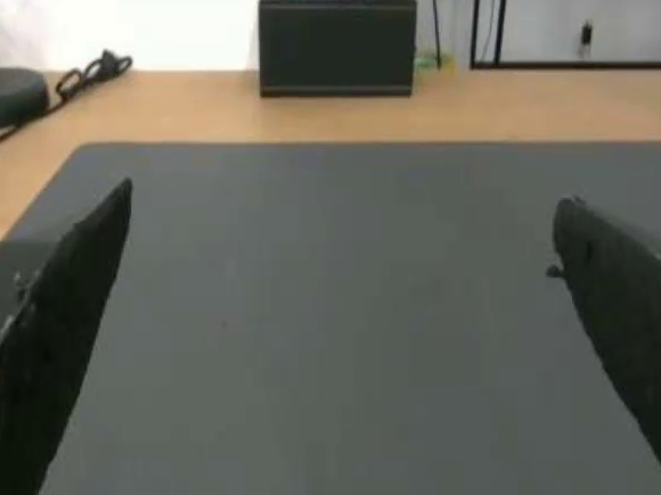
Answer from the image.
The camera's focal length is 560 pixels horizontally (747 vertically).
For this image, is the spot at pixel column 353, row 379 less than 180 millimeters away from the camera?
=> no
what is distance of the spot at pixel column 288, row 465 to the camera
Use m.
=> 0.286
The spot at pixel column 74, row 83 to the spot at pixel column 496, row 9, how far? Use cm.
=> 260.7
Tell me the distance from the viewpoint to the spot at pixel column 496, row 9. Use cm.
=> 293.0
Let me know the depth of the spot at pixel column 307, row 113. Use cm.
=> 68.0
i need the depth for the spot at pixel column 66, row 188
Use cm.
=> 50.8
